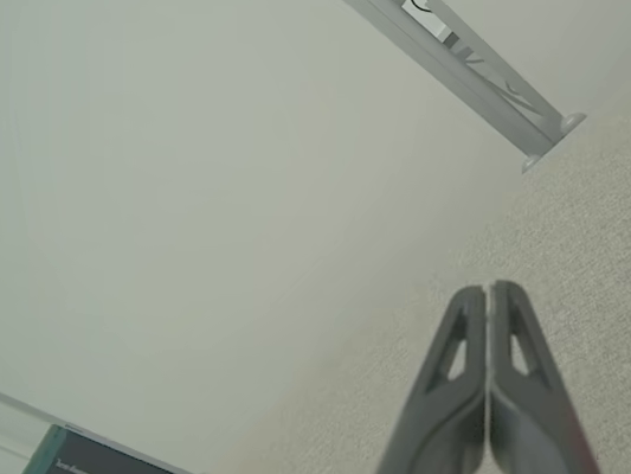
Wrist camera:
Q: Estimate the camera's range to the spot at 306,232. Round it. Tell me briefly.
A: 33 inches or so.
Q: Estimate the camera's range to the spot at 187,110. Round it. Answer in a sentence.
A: I'd say 29 inches.
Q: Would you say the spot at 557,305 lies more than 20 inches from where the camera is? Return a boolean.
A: false
